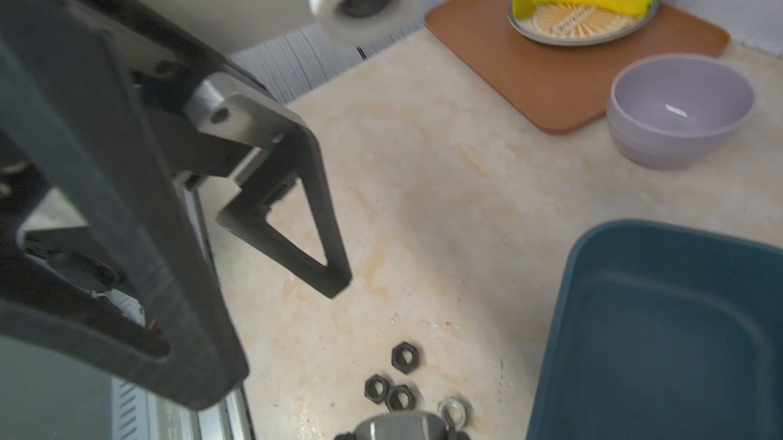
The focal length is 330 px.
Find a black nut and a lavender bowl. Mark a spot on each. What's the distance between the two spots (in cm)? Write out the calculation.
Black nut: at (405, 354), depth ≈ 30.7 cm
Lavender bowl: at (681, 102), depth ≈ 34.8 cm
Gap across the image ≈ 38.0 cm
Depth gap = 34.8 - 30.7 = 4.1 cm
Straight-line distance = sqrt(gap across the image^2 + depth gap^2) = sqrt(38.0^2 + 4.1^2) = 38.2 cm
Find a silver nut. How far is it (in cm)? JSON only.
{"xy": [399, 439], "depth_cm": 8.1}
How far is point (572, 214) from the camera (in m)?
0.34
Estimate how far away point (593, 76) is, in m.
0.42
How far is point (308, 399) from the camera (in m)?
0.31
